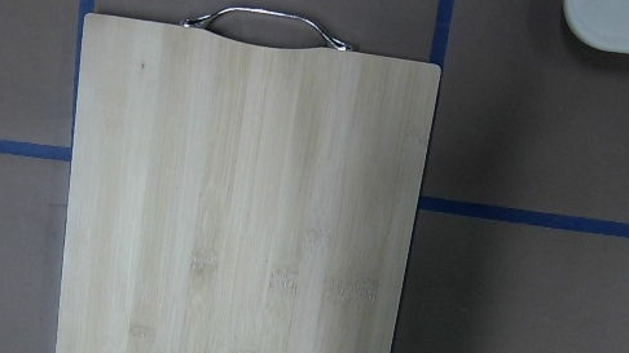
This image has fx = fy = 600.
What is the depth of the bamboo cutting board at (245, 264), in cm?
42.4
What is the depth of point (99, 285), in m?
0.43
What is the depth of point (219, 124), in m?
0.40
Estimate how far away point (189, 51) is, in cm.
39.7
